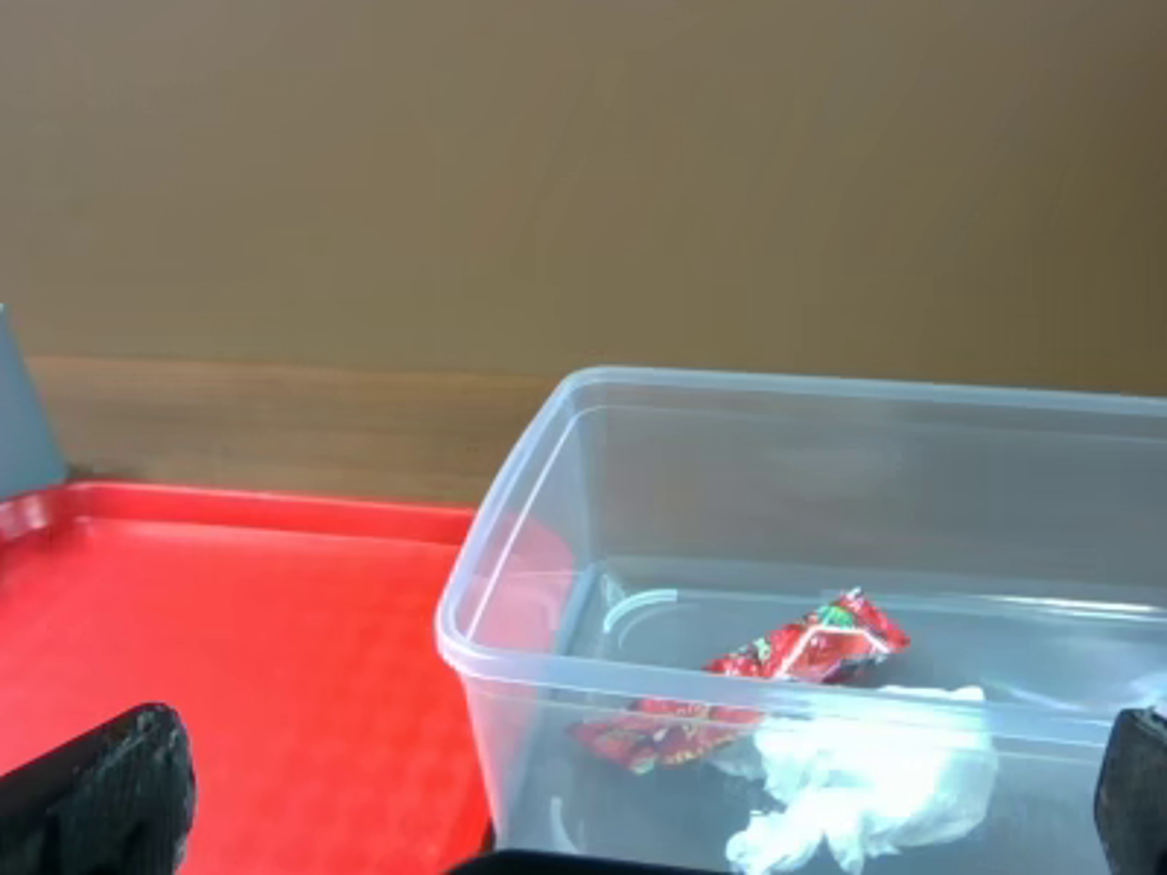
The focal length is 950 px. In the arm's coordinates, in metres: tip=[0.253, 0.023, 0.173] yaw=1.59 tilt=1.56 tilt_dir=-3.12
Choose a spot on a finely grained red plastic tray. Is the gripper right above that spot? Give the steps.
Finely grained red plastic tray: at (100, 599)
Spot straight below the gripper: below the image
Gap right in the image ≈ -0.244 m
Gap up in the image ≈ 0.269 m
Image right, in the arm's axes = (cos(yaw), sin(yaw)) = (cos(1.59), sin(1.59)) = (-0.019, 1.000)
Image up, in the arm's axes = (-sin(yaw), cos(yaw)) = (-1.000, -0.019)
Move = gap right * image right + gap up * image up = -0.244 * (-0.019, 1.000) + 0.269 * (-1.000, -0.019) = (-0.264, -0.249) m
Goal = tip + move = (0.253, 0.023) + (-0.264, -0.249) = (-0.011, -0.226) m
Distance to move = sqrt((-0.264)^2 + (-0.249)^2) = 0.363 m
Lined up (within 0.02 m)? 0.363 >= 0.02, so no
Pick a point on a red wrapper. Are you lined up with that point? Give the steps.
Red wrapper: at (844, 637)
Spot straight below the gripper: below the image
Gap right in the image ≈ 0.076 m
Gap up in the image ≈ 0.226 m
Image right, in the arm's axes = (cos(yaw), sin(yaw)) = (cos(1.59), sin(1.59)) = (-0.019, 1.000)
Image up, in the arm's axes = (-sin(yaw), cos(yaw)) = (-1.000, -0.019)
Move = gap right * image right + gap up * image up = 0.076 * (-0.019, 1.000) + 0.226 * (-1.000, -0.019) = (-0.227, 0.072) m
Goal = tip + move = (0.253, 0.023) + (-0.227, 0.072) = (0.026, 0.095) m
Distance to move = sqrt((-0.227)^2 + 0.072^2) = 0.238 m
Lined up (within 0.02 m)? 0.238 >= 0.02, so no
